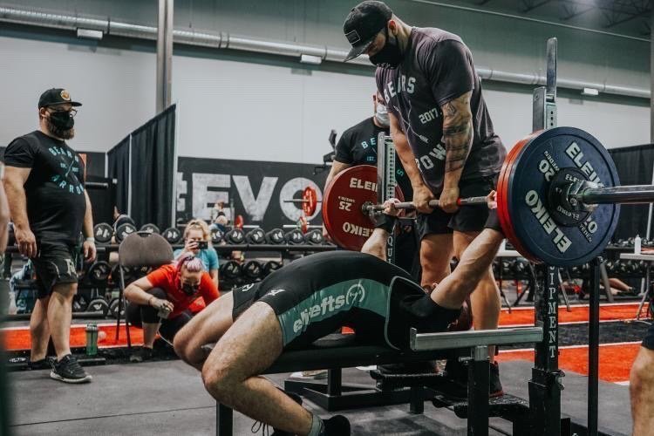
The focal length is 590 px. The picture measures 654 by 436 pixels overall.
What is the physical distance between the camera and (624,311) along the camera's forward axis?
588cm

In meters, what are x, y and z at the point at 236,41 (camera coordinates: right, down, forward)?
(-1.34, -2.62, 8.76)

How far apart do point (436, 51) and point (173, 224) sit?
419 centimetres

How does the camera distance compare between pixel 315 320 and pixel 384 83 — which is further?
pixel 384 83

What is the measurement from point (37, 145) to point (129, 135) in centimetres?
444

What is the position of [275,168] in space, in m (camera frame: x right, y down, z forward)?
(-0.80, -0.77, 9.24)

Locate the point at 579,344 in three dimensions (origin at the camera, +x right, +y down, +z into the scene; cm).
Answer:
(175, 88, 410)

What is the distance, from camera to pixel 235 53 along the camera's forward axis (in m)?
9.03

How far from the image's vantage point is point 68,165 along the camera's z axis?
3.02 meters

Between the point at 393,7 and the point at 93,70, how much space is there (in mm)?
4798

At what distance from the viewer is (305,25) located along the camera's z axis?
30.6 ft

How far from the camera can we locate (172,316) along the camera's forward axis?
3498 millimetres

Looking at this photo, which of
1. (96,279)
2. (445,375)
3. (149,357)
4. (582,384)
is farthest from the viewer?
(96,279)

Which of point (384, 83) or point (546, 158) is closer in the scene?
point (546, 158)

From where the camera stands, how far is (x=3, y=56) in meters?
7.82

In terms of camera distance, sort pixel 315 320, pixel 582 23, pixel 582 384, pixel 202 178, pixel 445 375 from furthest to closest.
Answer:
pixel 582 23, pixel 202 178, pixel 582 384, pixel 445 375, pixel 315 320

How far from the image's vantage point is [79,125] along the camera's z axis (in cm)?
820

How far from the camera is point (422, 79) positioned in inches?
85.0

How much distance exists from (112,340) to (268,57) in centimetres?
618

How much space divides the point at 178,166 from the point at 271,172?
1.43 meters

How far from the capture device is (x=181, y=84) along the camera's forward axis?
28.9 ft

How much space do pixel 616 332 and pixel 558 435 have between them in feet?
10.6

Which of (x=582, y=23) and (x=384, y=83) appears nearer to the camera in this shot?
(x=384, y=83)
